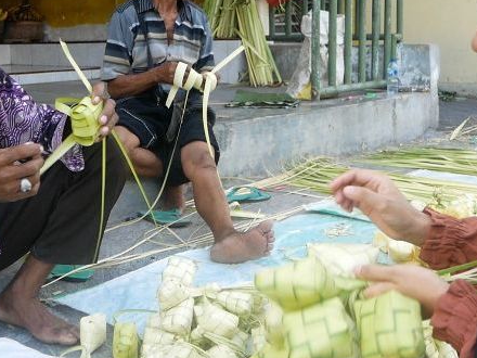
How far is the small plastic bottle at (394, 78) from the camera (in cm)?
622.3
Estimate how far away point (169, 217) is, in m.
3.332
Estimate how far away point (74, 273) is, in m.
2.592
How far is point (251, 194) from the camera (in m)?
3.711
